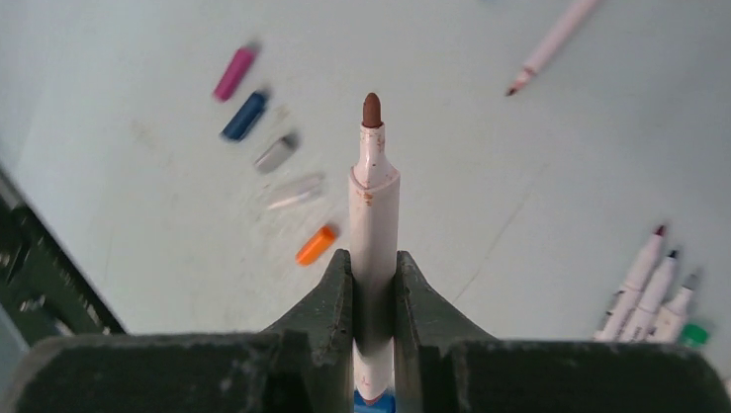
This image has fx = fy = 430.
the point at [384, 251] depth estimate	11 centimeters.
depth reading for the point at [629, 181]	21 centimeters.
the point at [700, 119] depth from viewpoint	19 centimeters.
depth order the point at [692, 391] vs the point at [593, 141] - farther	The point at [593, 141].
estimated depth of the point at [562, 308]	23 centimeters.
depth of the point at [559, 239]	23 centimeters.
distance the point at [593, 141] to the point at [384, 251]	16 centimeters.
